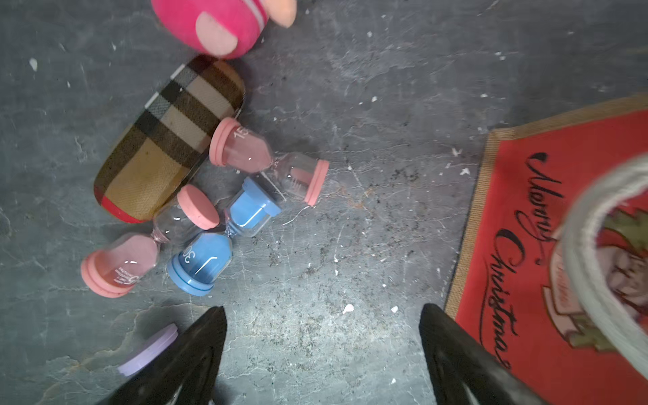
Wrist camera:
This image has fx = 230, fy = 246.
> Depth reading at the blue hourglass? Tell me briefly.
Roughly 7.9 inches.
> real length of the plaid case? Tell me briefly.
Around 6.3 inches, longest side.
> Can you tell how far the plaid case is from the camera? Answer in a sentence.
It's 7.7 inches away.
> For the log: distance between the blue hourglass located at (x=207, y=259) and the plaid case located at (x=168, y=140)? Tell me briefly.
Roughly 4.0 inches.
